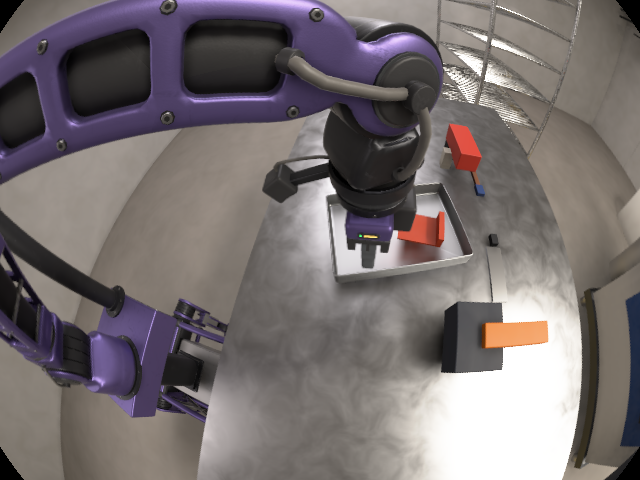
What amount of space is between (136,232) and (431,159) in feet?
8.31

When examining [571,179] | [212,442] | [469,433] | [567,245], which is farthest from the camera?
[571,179]

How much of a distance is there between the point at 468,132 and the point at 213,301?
152.9 centimetres

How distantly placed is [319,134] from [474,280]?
0.57 metres

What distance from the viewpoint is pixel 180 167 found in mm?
2243

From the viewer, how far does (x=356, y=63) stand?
0.07 metres

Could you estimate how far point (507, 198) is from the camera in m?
0.43

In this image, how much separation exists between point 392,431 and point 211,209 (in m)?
1.91

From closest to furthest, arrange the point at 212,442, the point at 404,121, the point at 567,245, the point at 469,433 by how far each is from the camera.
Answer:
the point at 404,121, the point at 469,433, the point at 212,442, the point at 567,245

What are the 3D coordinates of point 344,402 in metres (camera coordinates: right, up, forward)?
(0.038, -0.253, 0.294)

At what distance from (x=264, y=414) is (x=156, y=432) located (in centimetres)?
154.4

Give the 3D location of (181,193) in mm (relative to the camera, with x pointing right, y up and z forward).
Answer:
(-1381, 464, 1974)

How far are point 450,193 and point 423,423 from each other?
46.9 cm

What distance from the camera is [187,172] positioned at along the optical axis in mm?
2149

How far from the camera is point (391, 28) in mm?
65

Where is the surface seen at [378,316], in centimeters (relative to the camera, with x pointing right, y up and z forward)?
(9.7, -12.7, 35.9)

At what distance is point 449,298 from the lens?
1.153ft

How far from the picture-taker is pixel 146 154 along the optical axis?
7.705 feet

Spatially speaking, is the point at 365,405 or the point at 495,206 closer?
the point at 365,405

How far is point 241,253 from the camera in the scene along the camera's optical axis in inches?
58.89

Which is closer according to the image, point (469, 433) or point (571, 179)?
point (469, 433)

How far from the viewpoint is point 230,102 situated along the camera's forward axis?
0.07 meters

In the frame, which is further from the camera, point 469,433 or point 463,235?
point 463,235
